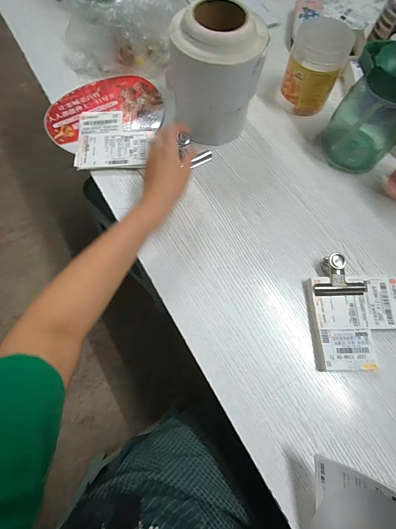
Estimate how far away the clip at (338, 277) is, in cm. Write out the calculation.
Edges: (312, 286), (367, 286)
Real span ≈ 8.3 cm
Span in pixels = 367 - 312 = 55 px
Focal length ≈ 280 px
Distance = focal length * real span / span in pixels = 280 * 8.3 / 55 = 42.3 cm
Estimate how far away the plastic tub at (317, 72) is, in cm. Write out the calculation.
Edges: (333, 18), (295, 115)
Real span ≈ 18.8 cm
Span in pixels = sqrt((333 - 295)^2 + (115 - 18)^2) = 104 px
Distance = focal length * real span / span in pixels = 280 * 18.8 / 104 = 50.6 cm
